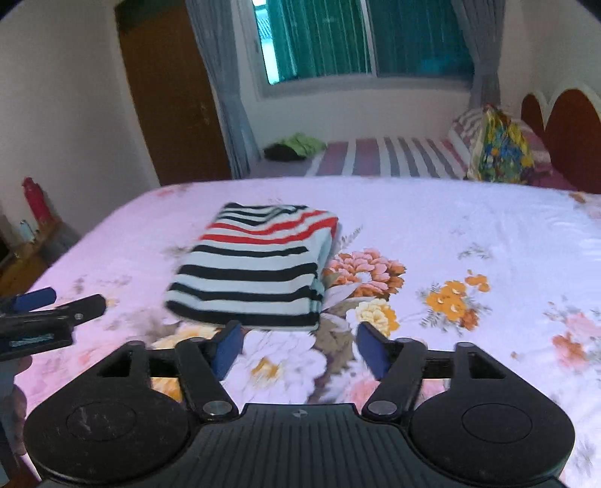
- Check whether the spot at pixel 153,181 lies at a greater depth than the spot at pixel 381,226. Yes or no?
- yes
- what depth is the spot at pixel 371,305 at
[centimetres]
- 34.7 centimetres
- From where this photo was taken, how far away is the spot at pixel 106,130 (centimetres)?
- 184.0 centimetres
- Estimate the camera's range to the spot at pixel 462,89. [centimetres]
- 150.2 centimetres
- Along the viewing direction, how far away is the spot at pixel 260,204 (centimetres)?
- 63.5 centimetres
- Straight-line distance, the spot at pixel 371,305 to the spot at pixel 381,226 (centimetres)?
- 19.1 centimetres
